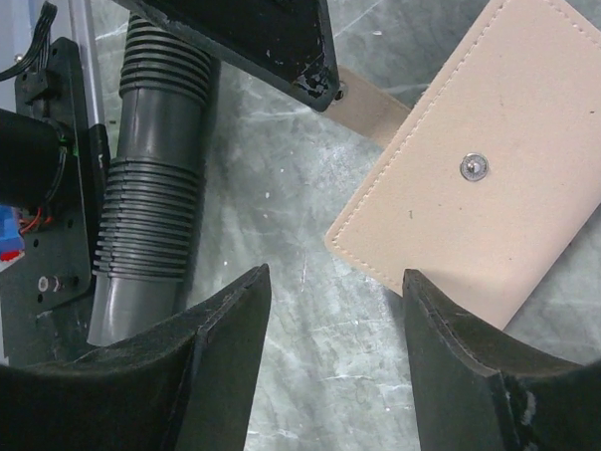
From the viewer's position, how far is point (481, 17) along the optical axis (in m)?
0.123

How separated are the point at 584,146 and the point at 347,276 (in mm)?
111

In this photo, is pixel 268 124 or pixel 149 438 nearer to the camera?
pixel 149 438

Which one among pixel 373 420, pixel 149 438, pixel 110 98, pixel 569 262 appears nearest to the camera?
pixel 149 438

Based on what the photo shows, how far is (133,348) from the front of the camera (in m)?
0.083

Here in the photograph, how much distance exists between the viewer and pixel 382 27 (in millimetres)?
209

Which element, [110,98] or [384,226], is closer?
[384,226]

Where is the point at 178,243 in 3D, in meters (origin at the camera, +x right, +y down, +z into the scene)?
(-0.064, 0.010, 0.238)

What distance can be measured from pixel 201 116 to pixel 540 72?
7.36 inches

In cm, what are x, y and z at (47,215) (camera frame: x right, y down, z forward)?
(-17.4, -0.7, 31.9)

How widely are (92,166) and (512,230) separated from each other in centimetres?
27.7

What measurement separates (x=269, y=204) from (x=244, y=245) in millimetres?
26

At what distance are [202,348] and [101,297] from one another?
6.43 inches

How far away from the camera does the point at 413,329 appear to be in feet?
0.373

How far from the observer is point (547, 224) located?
138 millimetres

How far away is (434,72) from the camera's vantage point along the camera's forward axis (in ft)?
0.626

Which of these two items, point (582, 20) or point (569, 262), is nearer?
point (582, 20)

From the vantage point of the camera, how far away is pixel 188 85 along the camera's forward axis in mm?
241

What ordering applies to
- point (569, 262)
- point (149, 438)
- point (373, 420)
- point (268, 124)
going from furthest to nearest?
point (268, 124) > point (373, 420) > point (569, 262) > point (149, 438)

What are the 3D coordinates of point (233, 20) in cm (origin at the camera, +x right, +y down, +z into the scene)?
(-1.9, -5.9, 12.6)

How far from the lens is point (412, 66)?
0.197 m

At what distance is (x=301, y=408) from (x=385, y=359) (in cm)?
5.0

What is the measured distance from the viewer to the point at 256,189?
9.40 inches
